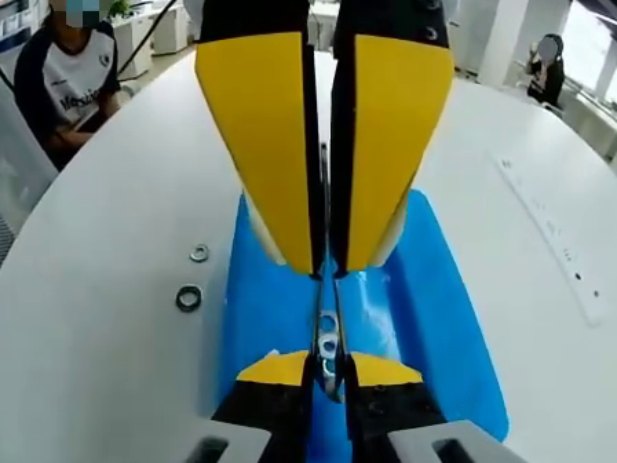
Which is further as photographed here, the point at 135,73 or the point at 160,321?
the point at 135,73

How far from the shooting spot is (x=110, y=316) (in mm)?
160

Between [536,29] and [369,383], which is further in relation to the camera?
[536,29]

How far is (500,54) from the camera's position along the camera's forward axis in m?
2.792

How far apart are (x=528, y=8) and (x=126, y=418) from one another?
455.6cm

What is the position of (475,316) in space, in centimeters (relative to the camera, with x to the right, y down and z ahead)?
(8.1, 4.3, 12.3)

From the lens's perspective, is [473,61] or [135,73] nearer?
[135,73]

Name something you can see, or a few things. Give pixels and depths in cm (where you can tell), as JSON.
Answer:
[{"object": "thin steel tweezers", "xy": [327, 314]}, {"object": "container", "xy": [441, 314], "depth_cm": 14.9}, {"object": "loose washers", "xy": [190, 295], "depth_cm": 18.1}]

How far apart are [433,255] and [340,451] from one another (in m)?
0.125

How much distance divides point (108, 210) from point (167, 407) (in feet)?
0.608

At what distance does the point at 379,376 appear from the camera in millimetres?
84

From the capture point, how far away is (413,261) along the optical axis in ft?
0.616

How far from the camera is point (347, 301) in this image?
0.186 meters

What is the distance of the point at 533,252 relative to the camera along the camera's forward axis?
0.230 m

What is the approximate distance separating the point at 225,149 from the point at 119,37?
11.022 feet

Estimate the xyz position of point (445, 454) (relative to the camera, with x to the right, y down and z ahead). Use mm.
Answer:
(31, 53, 48)

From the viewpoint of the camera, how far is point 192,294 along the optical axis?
0.182 metres

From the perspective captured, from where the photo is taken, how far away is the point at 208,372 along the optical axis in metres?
0.147
